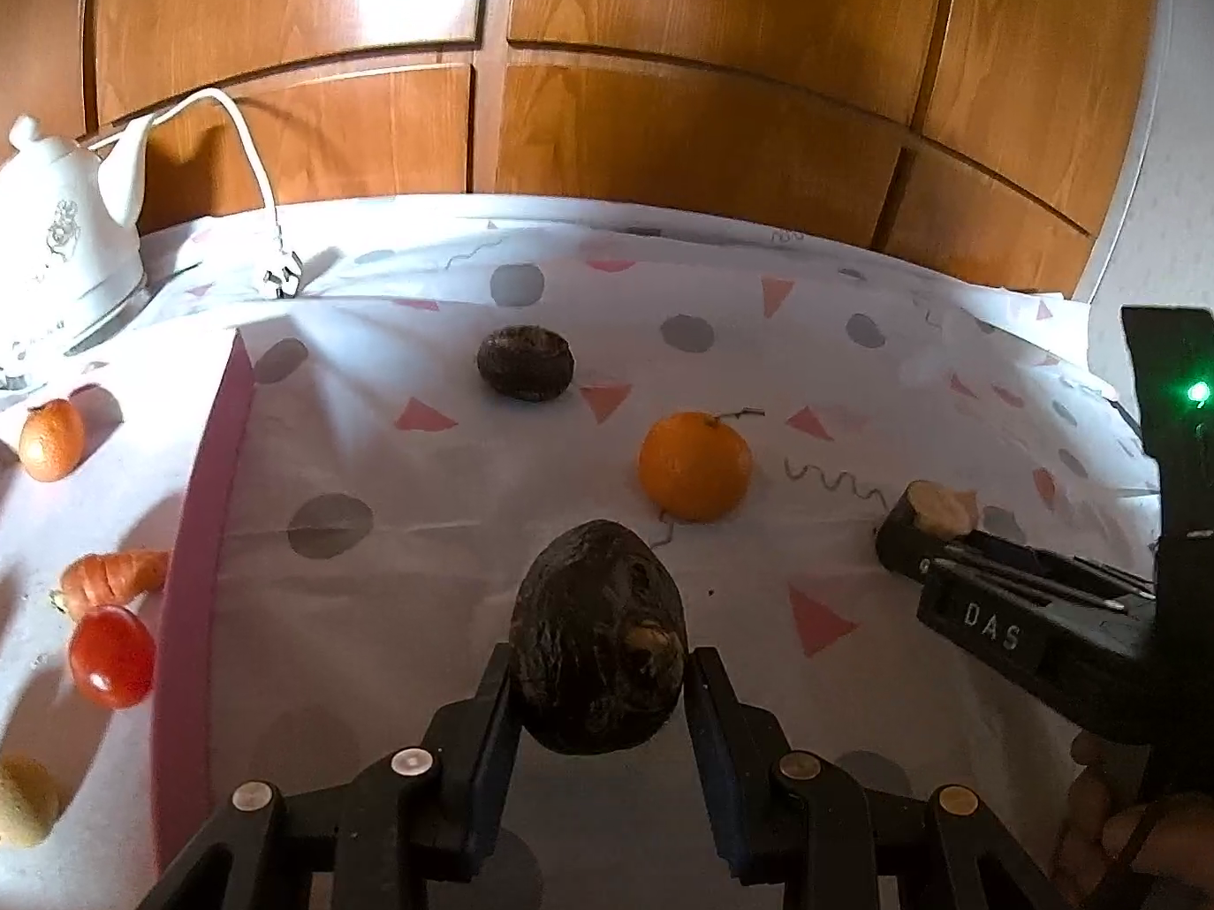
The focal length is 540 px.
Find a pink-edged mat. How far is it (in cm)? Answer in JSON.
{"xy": [193, 572], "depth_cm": 12.1}
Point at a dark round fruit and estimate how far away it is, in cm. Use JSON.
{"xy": [525, 362], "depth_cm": 21.7}
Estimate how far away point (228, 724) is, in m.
0.112
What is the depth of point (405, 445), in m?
0.196
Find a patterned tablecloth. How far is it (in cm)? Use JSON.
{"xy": [397, 466], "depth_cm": 18.8}
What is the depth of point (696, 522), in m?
0.192
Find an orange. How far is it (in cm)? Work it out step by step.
Location: (694, 466)
Opposite edges: (683, 522), (705, 411)
Size in the image = √((705 - 683)² + (522 - 411)²) = 113 px
Physical size ≈ 3.9 cm
Depth = focal length × physical size / size in the image = 540 × 3.9 / 113 = 18.6 cm
